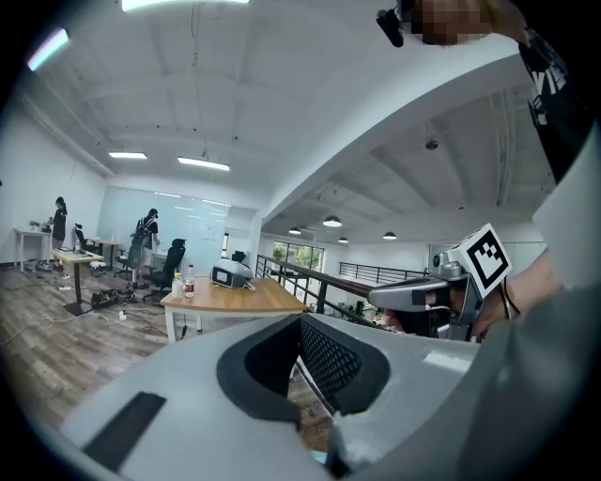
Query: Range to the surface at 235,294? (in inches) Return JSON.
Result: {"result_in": 43.1}
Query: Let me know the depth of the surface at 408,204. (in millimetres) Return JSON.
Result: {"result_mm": 4894}
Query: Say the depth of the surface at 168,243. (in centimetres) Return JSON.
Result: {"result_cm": 317.6}
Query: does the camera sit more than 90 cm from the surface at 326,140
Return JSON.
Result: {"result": true}
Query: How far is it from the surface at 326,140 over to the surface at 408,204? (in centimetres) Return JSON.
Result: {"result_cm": 539.1}
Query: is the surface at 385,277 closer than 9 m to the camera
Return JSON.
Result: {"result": true}
